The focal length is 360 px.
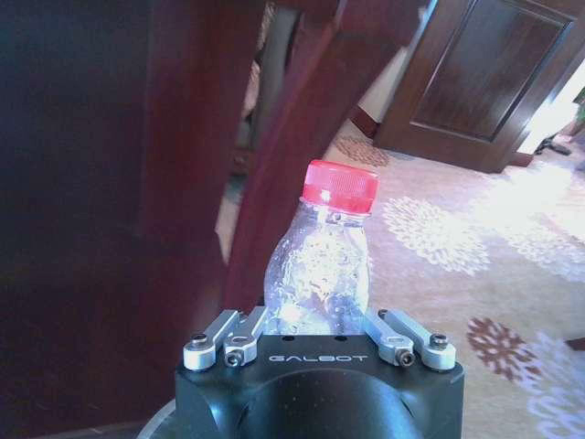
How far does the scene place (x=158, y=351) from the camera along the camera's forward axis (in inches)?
25.29

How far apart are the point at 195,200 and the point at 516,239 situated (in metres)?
1.395

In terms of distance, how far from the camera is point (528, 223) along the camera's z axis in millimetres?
1683

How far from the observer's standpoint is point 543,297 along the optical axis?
4.074 feet

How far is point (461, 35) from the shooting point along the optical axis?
159.0 cm

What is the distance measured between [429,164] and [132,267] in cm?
163.2

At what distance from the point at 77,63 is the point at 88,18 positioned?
0.247ft

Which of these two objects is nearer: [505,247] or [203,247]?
[203,247]

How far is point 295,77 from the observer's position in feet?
1.011

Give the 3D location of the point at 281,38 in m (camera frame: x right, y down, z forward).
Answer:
(-0.019, -0.466, 0.902)

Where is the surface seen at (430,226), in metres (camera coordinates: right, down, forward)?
(0.553, 0.016, 1.398)

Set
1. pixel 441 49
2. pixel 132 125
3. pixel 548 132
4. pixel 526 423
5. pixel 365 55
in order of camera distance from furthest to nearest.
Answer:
pixel 548 132 → pixel 441 49 → pixel 526 423 → pixel 132 125 → pixel 365 55

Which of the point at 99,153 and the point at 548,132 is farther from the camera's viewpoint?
the point at 548,132

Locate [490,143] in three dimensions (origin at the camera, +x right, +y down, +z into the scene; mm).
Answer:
(1105, -435, 1947)

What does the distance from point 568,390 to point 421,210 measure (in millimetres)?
749

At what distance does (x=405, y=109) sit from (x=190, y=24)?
142.0 cm

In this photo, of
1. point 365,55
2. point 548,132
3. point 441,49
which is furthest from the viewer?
point 548,132

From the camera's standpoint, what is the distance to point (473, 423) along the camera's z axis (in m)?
0.784

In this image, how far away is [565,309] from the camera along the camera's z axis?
1.224m

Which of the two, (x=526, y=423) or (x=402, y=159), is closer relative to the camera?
(x=526, y=423)

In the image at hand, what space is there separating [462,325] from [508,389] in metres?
0.188

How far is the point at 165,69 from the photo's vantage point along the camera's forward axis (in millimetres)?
638

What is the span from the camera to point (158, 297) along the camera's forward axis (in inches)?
28.63
